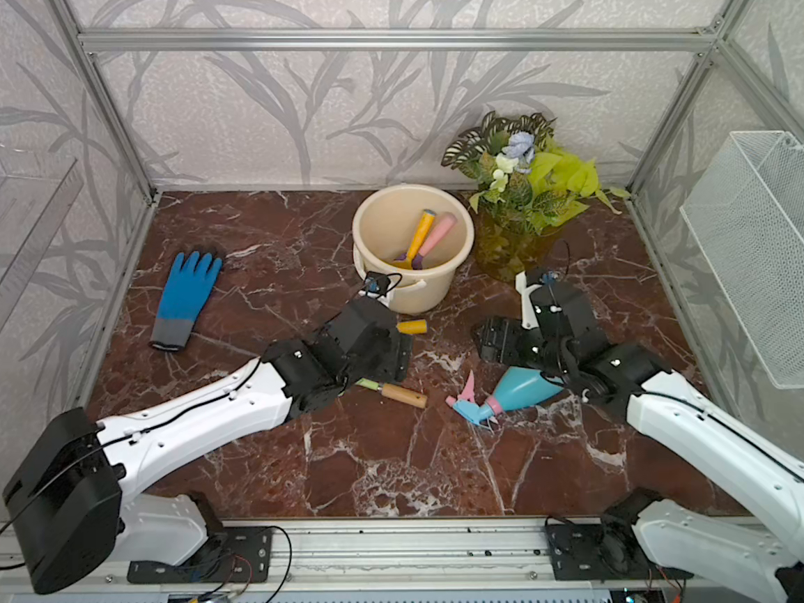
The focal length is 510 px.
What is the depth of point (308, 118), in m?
1.127
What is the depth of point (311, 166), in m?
1.237
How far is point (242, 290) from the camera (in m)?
1.052
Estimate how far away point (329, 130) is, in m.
1.154
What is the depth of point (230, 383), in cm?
52.3
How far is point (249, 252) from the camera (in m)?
1.117
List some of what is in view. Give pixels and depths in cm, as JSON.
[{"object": "teal spray bottle pink trigger", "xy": [520, 386], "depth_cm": 85.6}, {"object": "blue gardening glove", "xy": [187, 286], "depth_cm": 104.5}, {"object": "green potted plant glass vase", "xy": [527, 186], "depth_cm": 93.8}]
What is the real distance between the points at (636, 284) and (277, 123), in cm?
83.8
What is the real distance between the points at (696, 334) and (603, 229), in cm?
28.0
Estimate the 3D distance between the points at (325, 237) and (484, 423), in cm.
51.1
